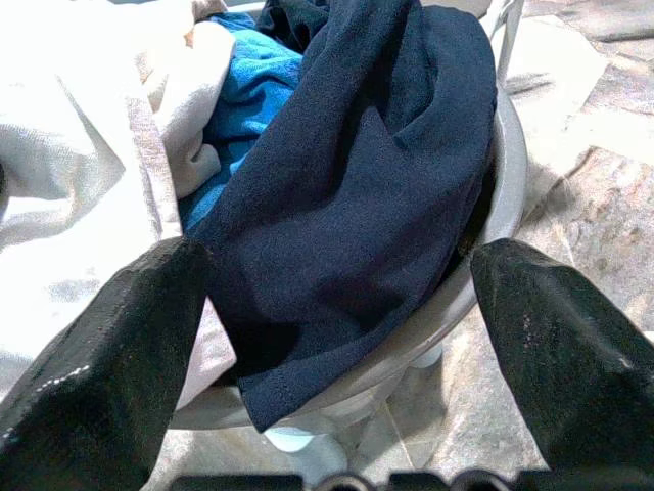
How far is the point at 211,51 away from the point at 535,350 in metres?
0.160

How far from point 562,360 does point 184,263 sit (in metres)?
0.074

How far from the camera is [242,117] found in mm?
166

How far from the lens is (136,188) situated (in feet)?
0.420

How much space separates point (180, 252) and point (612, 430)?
0.083 meters

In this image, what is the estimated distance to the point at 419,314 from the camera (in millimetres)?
161

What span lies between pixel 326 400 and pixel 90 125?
122mm

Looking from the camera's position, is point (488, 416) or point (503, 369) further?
point (488, 416)

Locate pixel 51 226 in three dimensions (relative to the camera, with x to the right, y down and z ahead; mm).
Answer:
(-90, -5, 132)

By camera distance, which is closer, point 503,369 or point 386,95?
point 503,369

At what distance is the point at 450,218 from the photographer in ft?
0.513

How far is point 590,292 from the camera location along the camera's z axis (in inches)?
2.84

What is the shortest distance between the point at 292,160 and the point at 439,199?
0.179 feet

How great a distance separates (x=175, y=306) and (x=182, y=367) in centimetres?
1.7

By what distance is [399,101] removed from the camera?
0.169m

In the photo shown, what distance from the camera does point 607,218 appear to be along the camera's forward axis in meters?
0.826

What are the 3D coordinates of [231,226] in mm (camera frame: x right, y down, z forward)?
(-33, -5, 139)

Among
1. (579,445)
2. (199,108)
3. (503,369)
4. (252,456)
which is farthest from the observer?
(252,456)

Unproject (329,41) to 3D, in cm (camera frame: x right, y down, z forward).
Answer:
(0.0, -7.6, 15.6)

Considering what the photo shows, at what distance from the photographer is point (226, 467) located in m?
0.637

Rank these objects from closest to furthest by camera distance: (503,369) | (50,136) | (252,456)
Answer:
(503,369), (50,136), (252,456)

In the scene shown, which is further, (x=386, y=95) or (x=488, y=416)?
(x=488, y=416)

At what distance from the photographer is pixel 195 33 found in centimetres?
18.1
